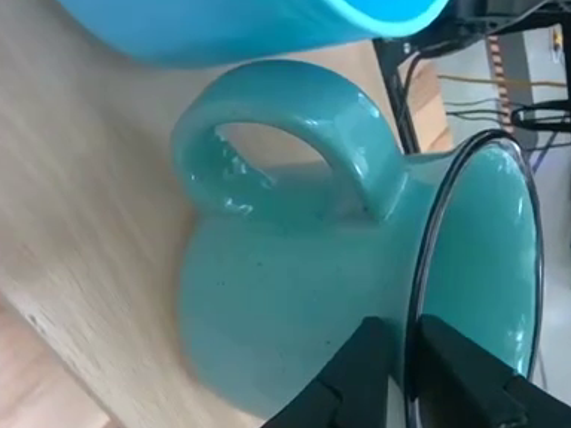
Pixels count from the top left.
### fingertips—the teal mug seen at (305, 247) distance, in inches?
1.6

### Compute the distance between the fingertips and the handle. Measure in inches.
2.4

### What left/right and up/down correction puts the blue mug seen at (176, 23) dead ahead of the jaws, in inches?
2.0 left, then 2.6 up

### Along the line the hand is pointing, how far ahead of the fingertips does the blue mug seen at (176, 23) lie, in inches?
1.1

